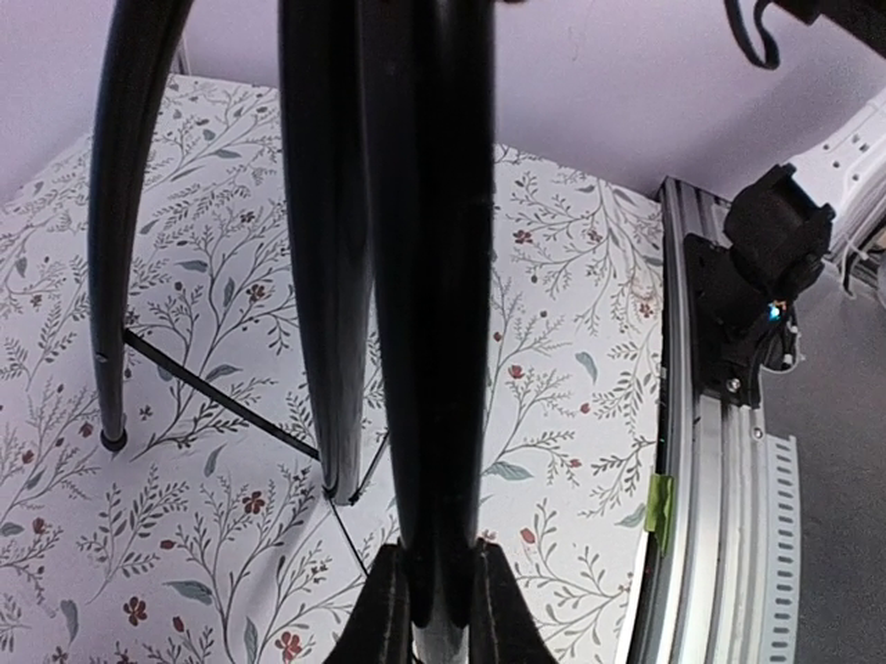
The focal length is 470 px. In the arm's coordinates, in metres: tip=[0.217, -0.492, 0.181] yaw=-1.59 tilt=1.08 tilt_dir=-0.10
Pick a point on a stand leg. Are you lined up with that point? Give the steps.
Stand leg: at (146, 28)
Spot straight below the gripper: (440, 563)
Gap right in the image ≈ -0.058 m
Gap up in the image ≈ 0.057 m
Image right, in the arm's axes = (cos(yaw), sin(yaw)) = (cos(-1.59), sin(-1.59)) = (-0.019, -1.000)
Image up, in the arm's axes = (-sin(yaw), cos(yaw)) = (1.000, -0.019)
Move = gap right · image right + gap up · image up = -0.058 · (-0.019, -1.000) + 0.057 · (1.000, -0.019) = (0.058, 0.057) m
Goal = tip + move = (0.217, -0.492) + (0.058, 0.057) = (0.275, -0.435) m
Length of the move = √(0.058² + 0.057²) = 0.081 m
Lined up (within 0.02 m)? 0.081 ≥ 0.02, so no
